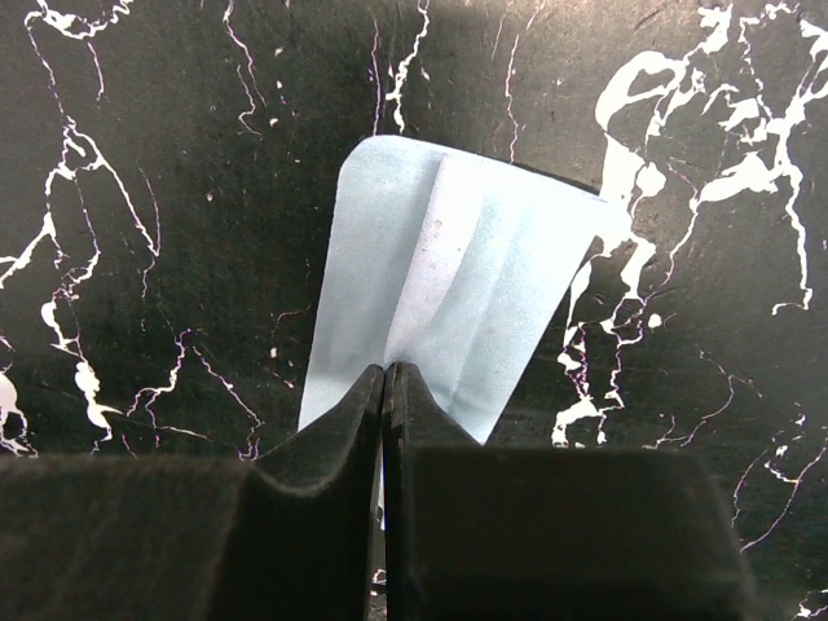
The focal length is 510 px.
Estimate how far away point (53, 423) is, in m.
0.19
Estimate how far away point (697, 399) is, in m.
0.17
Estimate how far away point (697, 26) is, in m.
0.12
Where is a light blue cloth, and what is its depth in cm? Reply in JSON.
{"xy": [456, 251], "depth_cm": 14.4}
